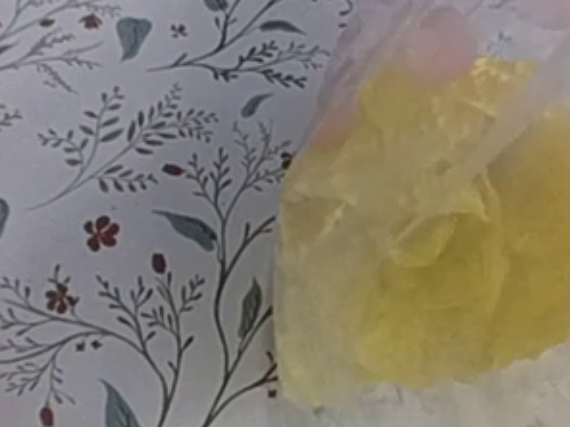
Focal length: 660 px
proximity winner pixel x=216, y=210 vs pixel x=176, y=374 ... Pixel x=176, y=374.
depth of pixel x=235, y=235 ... 30.3 cm.
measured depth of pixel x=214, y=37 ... 36.1 cm.
